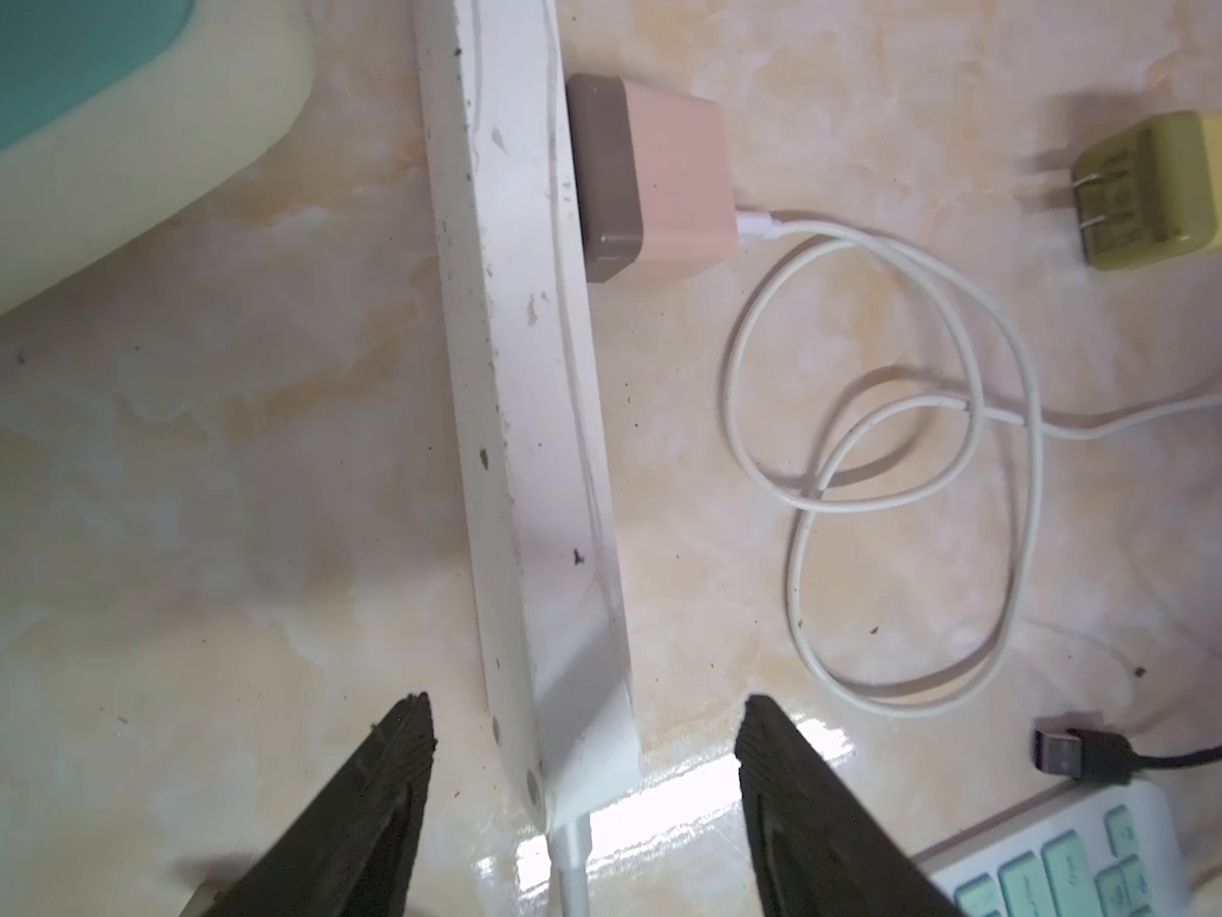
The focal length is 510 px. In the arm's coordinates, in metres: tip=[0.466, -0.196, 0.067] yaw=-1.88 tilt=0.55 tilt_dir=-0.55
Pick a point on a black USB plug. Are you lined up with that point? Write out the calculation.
Black USB plug: at (1066, 750)
Going straight down, the gripper lands at: (568, 696)
Offset right in the image ≈ 0.174 m
Offset up in the image ≈ -0.043 m
Image right, in the arm's axes = (cos(yaw), sin(yaw)) = (cos(-1.88), sin(-1.88)) = (-0.304, -0.953)
Image up, in the arm's axes = (-sin(yaw), cos(yaw)) = (0.953, -0.304)
Move = offset right × image right + offset up × image up = 0.174 × (-0.304, -0.953) + (-0.043) × (0.953, -0.304) = (-0.094, -0.153) m
New position = tip + move = (0.466, -0.196) + (-0.094, -0.153) = (0.372, -0.349) m
Distance to move = √((-0.094)² + (-0.153)²) = 0.180 m
Lined up (within 0.02 m)? 0.180 ≥ 0.02, so no
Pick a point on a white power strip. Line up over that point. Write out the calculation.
White power strip: at (528, 396)
Going straight down, the gripper lands at: (568, 696)
Offset right in the image ≈ -0.009 m
Offset up in the image ≈ 0.060 m
Image right, in the arm's axes = (cos(yaw), sin(yaw)) = (cos(-1.88), sin(-1.88)) = (-0.304, -0.953)
Image up, in the arm's axes = (-sin(yaw), cos(yaw)) = (0.953, -0.304)
Move = offset right × image right + offset up × image up = -0.009 × (-0.304, -0.953) + 0.060 × (0.953, -0.304) = (0.060, -0.010) m
New position = tip + move = (0.466, -0.196) + (0.060, -0.010) = (0.526, -0.206) m
Distance to move = √(0.060² + (-0.010)²) = 0.061 m
Lined up before the move (within 0.02 m)? 0.061 ≥ 0.02, so no
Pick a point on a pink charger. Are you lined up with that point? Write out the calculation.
Pink charger: at (665, 181)
Going straight down, the gripper lands at: (568, 696)
Offset right in the image ≈ 0.025 m
Offset up in the image ≈ 0.112 m
Image right, in the arm's axes = (cos(yaw), sin(yaw)) = (cos(-1.88), sin(-1.88)) = (-0.304, -0.953)
Image up, in the arm's axes = (-sin(yaw), cos(yaw)) = (0.953, -0.304)
Move = offset right × image right + offset up × image up = 0.025 × (-0.304, -0.953) + 0.112 × (0.953, -0.304) = (0.099, -0.058) m
New position = tip + move = (0.466, -0.196) + (0.099, -0.058) = (0.565, -0.254) m
Distance to move = √(0.099² + (-0.058)²) = 0.115 m
Lined up (within 0.02 m)? 0.115 ≥ 0.02, so no
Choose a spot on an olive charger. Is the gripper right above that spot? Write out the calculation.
Olive charger: at (1179, 189)
Going straight down, the gripper lands at: (568, 696)
Offset right in the image ≈ 0.195 m
Offset up in the image ≈ 0.127 m
Image right, in the arm's axes = (cos(yaw), sin(yaw)) = (cos(-1.88), sin(-1.88)) = (-0.304, -0.953)
Image up, in the arm's axes = (-sin(yaw), cos(yaw)) = (0.953, -0.304)
Move = offset right × image right + offset up × image up = 0.195 × (-0.304, -0.953) + 0.127 × (0.953, -0.304) = (0.062, -0.224) m
New position = tip + move = (0.466, -0.196) + (0.062, -0.224) = (0.528, -0.420) m
Distance to move = √(0.062² + (-0.224)²) = 0.232 m
Lined up (within 0.02 m)? 0.232 ≥ 0.02, so no
